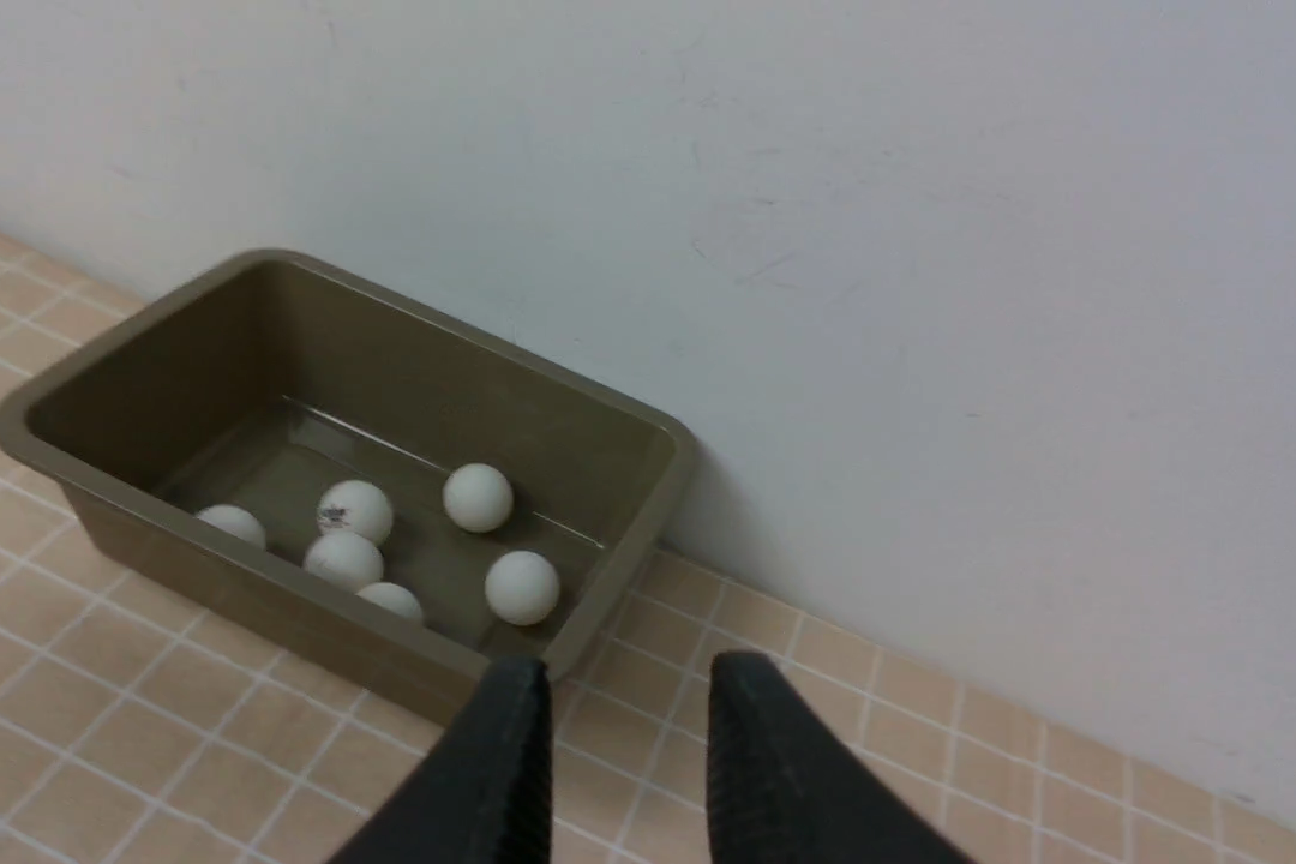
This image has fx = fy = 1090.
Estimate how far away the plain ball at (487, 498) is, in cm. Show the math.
True span ≈ 4.0 cm
Edges: (443, 498), (513, 498)
Span in pixels = 513 − 443 = 70 px
Distance = focal length × true span / span in pixels = 1090 × 4.0 / 70 = 62.3 cm
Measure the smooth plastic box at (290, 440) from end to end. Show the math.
True span ≈ 30.6 cm
Edges: (91, 342), (617, 601)
Span in pixels = √((617 − 91)² + (601 − 342)²) = 586 px
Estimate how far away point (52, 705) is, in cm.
50.9
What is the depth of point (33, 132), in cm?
72.0
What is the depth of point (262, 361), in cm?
68.2
